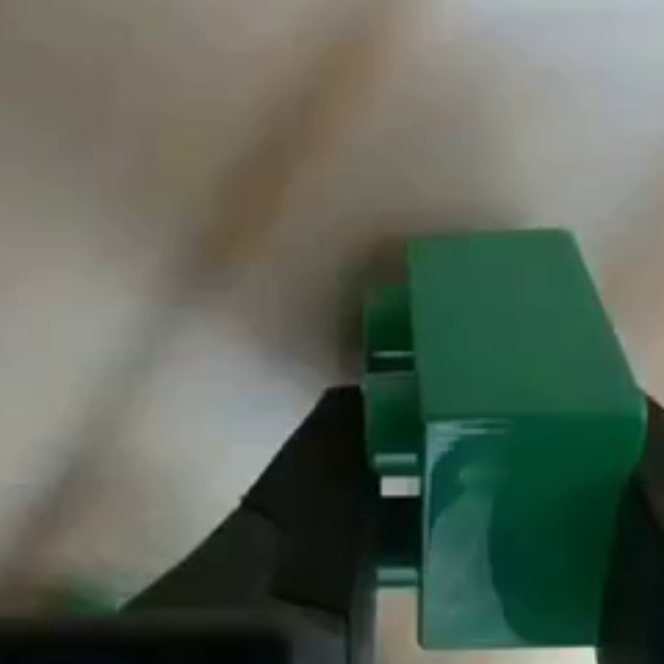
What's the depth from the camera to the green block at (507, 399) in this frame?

Roughly 0.08 meters.

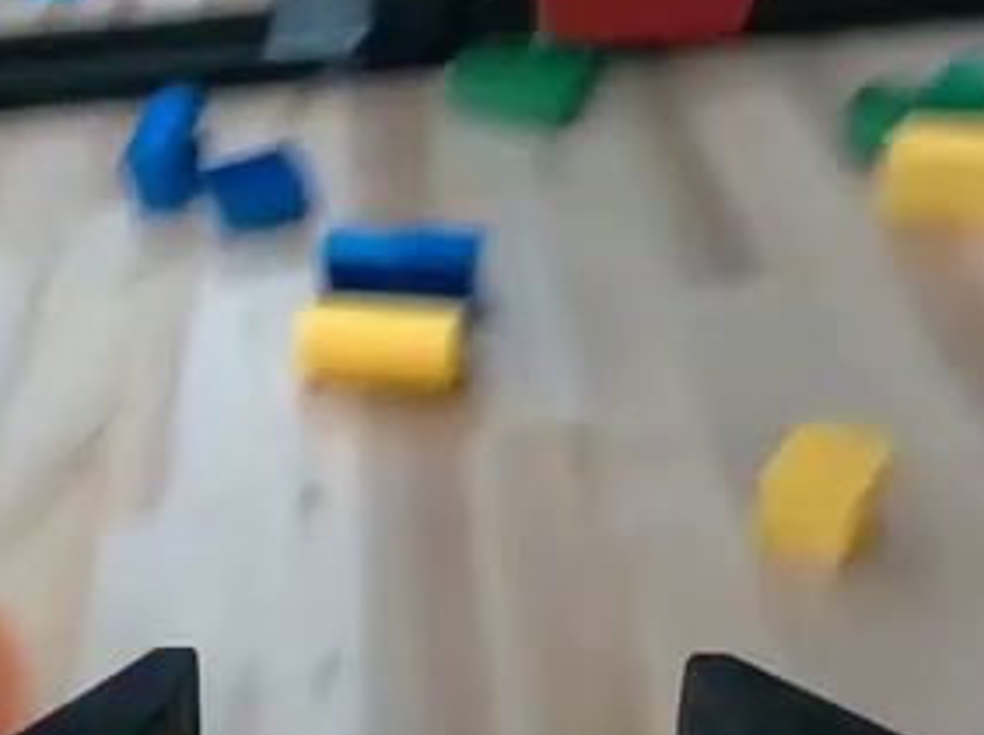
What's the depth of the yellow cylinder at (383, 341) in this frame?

Roughly 0.43 meters.

